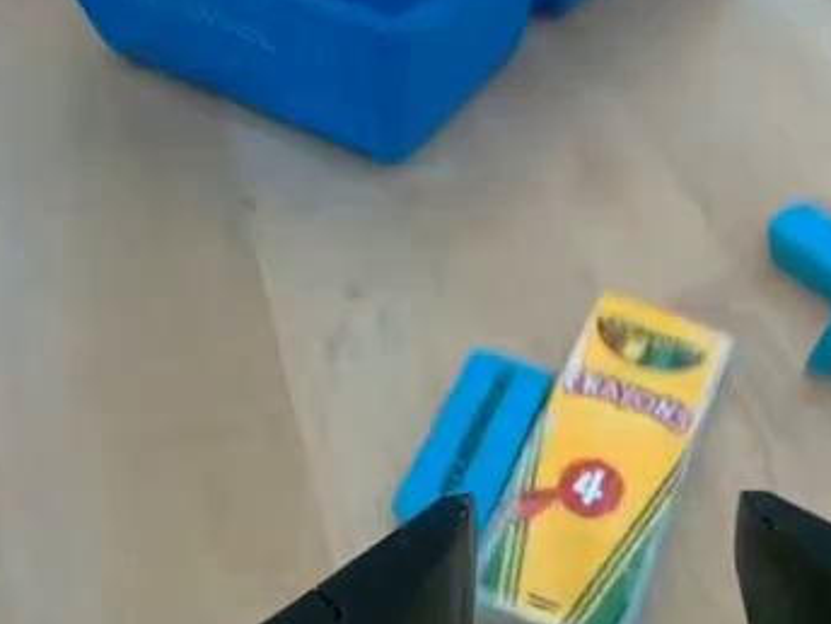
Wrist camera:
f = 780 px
The yellow crayon box at [578, 528] lands on which side, left or right, if the image is flipped top-to-bottom? Answer: right
Would the yellow crayon box at [578, 528] appear on the left or right if this photo were shown mirrored? Answer: left
